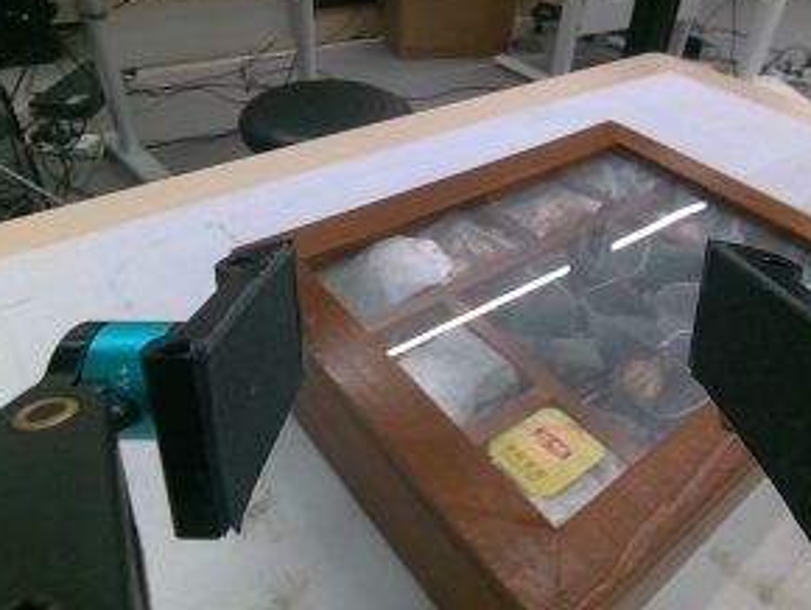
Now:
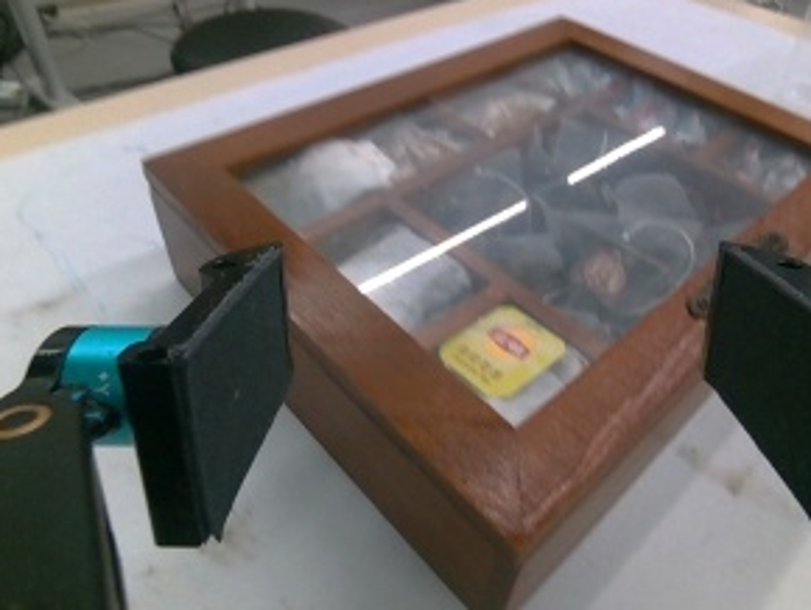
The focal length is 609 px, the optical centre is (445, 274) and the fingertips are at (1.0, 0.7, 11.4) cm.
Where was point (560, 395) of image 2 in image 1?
[599, 498]
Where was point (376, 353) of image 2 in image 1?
[431, 447]
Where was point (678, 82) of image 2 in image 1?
[719, 190]
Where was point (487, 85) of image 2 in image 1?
[539, 184]
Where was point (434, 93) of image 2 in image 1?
[490, 193]
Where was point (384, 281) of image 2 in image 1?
[440, 376]
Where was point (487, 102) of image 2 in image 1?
[538, 202]
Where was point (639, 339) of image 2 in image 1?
[674, 448]
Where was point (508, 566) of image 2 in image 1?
out of view
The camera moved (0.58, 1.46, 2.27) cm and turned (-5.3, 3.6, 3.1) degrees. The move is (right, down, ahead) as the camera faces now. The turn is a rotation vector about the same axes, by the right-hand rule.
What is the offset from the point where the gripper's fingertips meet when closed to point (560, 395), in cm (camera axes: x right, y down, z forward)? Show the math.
Match in image 1: (599, 498)
Lens distortion: small
With the camera's turn undone = (599, 498) rotated by (5.3, -3.6, -3.1) degrees = (565, 426)
Shift in y = 426 - 395 = 31 px
Pixels from centre = 426 - 274 = 152 px
Depth = (focal length * move down - pixels from centre * move ahead) / shift = (609 * 1.46 - 152 * 2.27) / 31 = (889.14 - 345.04) / 31 = 544.1 / 31 = 17.6 cm
Right of the camera = (x - centre x) * depth / focal length = (560 - 445) * 17.6 / 609 = 3.3 cm
Down from the camera = (y - centre y) * depth / focal length = (395 - 274) * 17.6 / 609 = 3.5 cm
From the fingertips = (right, down, depth) - fingertips = (3.3, 3.5, 17.6) - (1.0, 0.7, 11.4) = (2.3, 2.8, 6.2) cm
Between the fingers? no
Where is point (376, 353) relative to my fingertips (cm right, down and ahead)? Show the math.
Match in image 1: (431, 447)
Lens distortion: small
With the camera's turn undone = (431, 447) rotated by (5.3, -3.6, -3.1) degrees = (401, 389)
Shift in y = 389 - 353 = 36 px
Pixels from centre = 389 - 274 = 115 px
Depth = (focal length * move down - pixels from centre * move ahead) / shift = (609 * 1.46 - 115 * 2.27) / 36 = (889.14 - 261.05) / 36 = 628.09 / 36 = 17.4 cm
Right of the camera = (x - centre x) * depth / focal length = (376 - 445) * 17.4 / 609 = -2.0 cm
Down from the camera = (y - centre y) * depth / focal length = (353 - 274) * 17.4 / 609 = 2.3 cm
From the fingertips = (right, down, depth) - fingertips = (-2.0, 2.3, 17.4) - (1.0, 0.7, 11.4) = (-3.0, 1.6, 6.0) cm
Between the fingers? no
